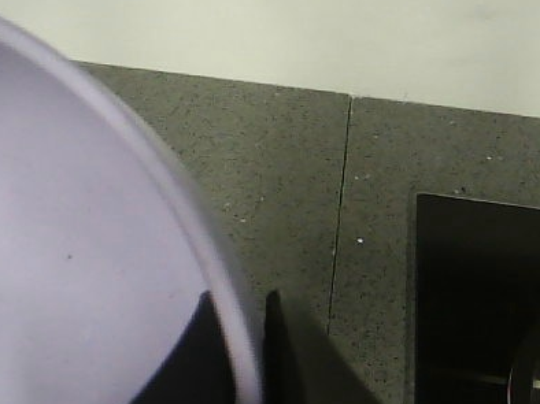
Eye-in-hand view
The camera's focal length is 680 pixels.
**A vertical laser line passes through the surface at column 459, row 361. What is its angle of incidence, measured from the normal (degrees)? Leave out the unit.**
3

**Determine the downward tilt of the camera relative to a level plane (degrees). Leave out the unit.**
55

